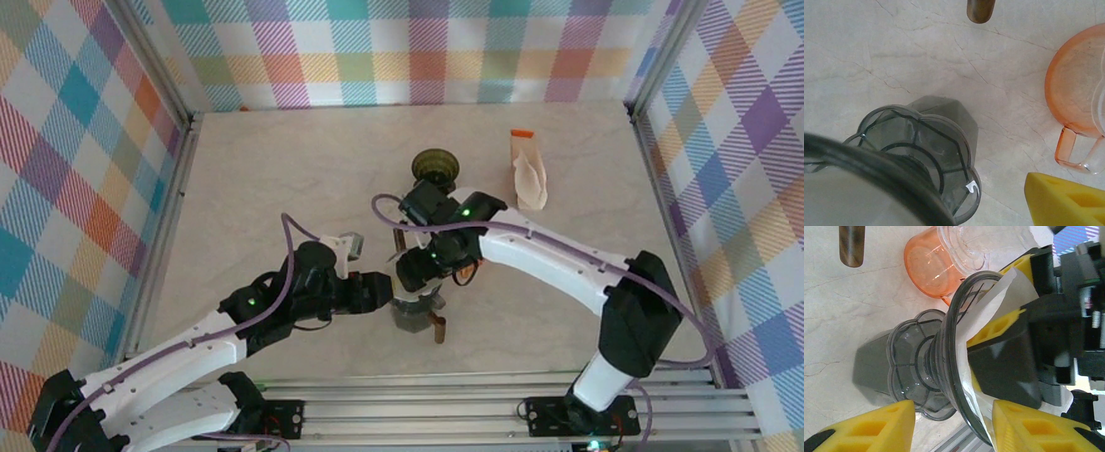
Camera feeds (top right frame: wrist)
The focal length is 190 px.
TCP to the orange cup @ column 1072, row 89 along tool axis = 10.4cm
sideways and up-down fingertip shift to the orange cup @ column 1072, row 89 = right by 11.6cm, up by 1.4cm
